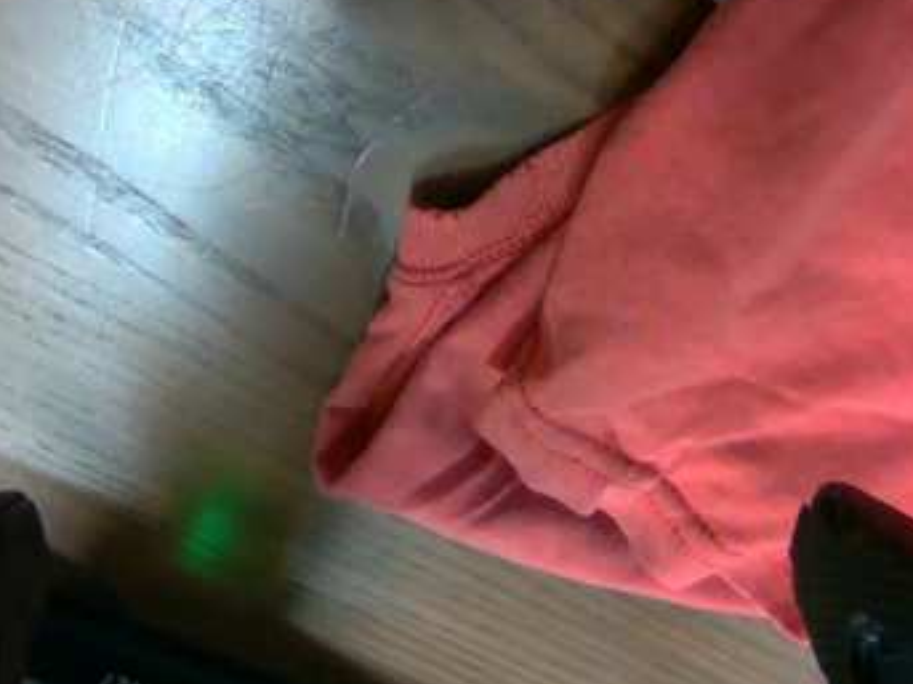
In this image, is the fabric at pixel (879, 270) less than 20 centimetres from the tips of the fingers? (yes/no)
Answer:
yes
